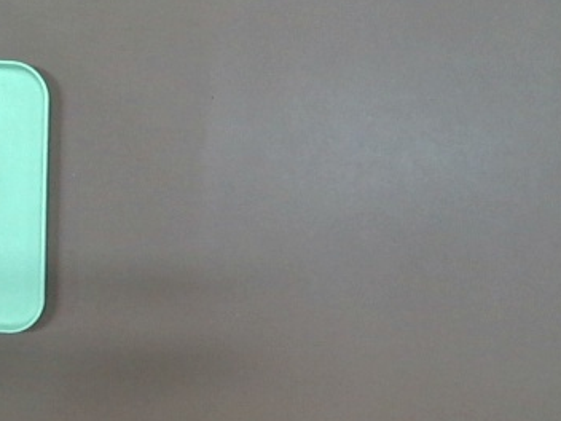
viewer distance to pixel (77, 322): 612 millimeters
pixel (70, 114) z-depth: 610 millimeters
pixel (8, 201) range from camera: 606 millimeters
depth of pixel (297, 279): 617 millimeters
